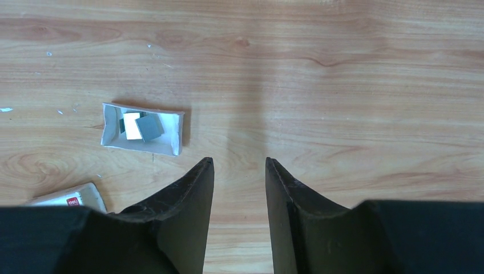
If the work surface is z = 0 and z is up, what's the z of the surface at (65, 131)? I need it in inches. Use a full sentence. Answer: Relative to the work surface, the height of the surface at (65, 131) is 0.0 inches.
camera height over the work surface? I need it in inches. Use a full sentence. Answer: The lens's height over the work surface is 7.0 inches.
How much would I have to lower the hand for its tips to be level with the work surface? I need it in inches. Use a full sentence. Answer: To bring its tips level with the work surface, the hand must descend 1.5 inches.
